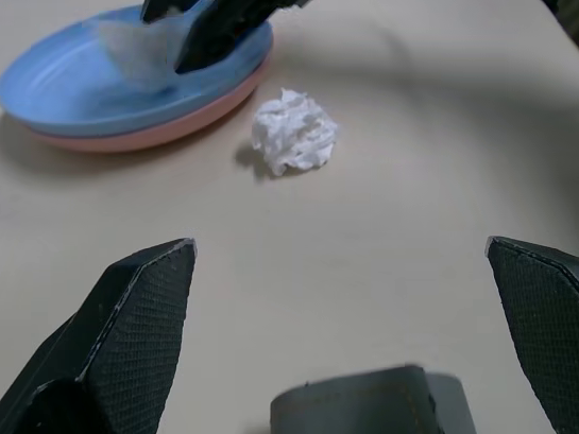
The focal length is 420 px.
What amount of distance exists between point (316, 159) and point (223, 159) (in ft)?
0.187

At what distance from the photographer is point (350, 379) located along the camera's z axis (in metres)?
0.129

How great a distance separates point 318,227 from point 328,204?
17 millimetres

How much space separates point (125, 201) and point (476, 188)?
19.2 centimetres

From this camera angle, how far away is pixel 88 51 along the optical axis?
356mm

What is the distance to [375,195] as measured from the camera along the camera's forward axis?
0.720 feet

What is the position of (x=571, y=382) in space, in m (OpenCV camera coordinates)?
(0.047, 0.028, 0.069)

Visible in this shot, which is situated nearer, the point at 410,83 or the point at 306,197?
the point at 306,197

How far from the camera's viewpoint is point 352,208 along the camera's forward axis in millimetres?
216

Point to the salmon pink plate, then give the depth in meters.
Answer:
(145, 134), 0.247 meters

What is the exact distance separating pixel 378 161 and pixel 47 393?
205 millimetres

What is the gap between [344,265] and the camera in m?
0.194

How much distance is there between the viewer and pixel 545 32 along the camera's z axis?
31.5 cm

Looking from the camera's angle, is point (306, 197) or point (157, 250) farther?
point (306, 197)

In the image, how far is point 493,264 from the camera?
9.8 cm

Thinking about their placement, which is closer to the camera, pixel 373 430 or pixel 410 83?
pixel 373 430

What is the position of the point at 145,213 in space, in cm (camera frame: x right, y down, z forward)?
(-8.0, -0.2, 23.7)

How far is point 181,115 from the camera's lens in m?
0.249
